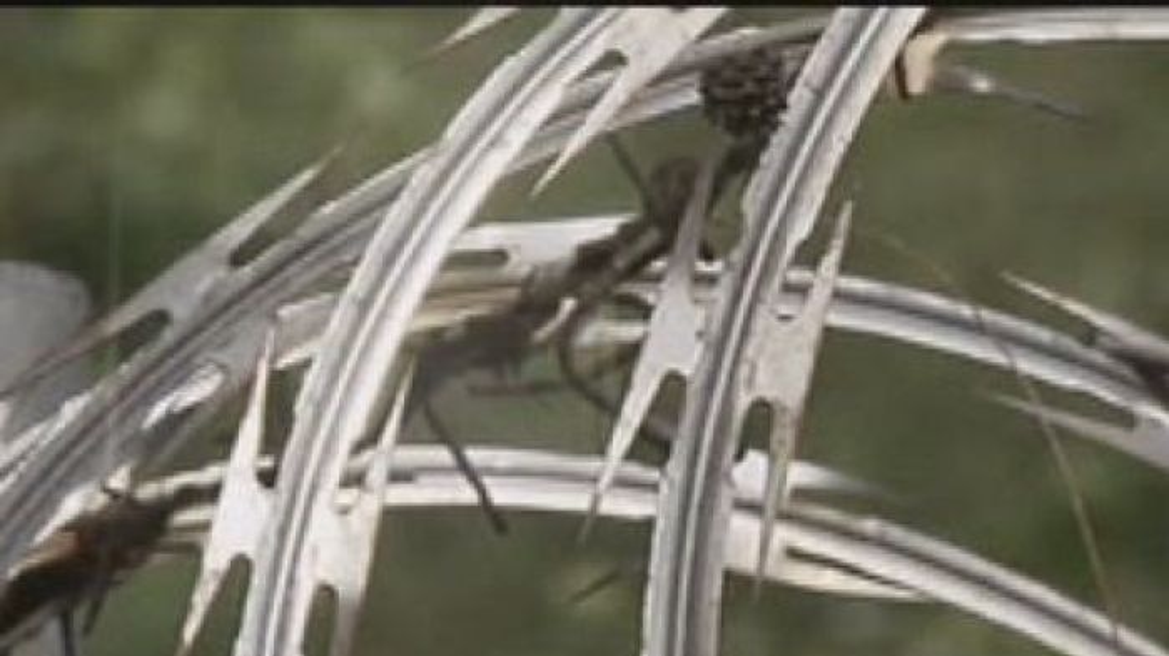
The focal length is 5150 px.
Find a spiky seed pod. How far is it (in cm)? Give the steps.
Location: (747, 92)
Edges: (723, 131), (775, 44)
Apparent size = sqrt((775 - 723)^2 + (131 - 44)^2) = 101 px
True size: about 1.6 cm
Distance from the camera = focal length * true size / apparent size = 5150 * 1.6 / 101 = 81.6 cm
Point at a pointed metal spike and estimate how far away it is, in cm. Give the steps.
Location: (662, 334)
Edges: (581, 538), (718, 154)
Apparent size = sqrt((718 - 581)^2 + (538 - 154)^2) = 408 px
True size: about 6.2 cm
Distance from the camera = focal length * true size / apparent size = 5150 * 6.2 / 408 = 78.3 cm
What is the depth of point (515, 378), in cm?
81.8
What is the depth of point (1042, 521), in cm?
94.0
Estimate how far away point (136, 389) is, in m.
0.815
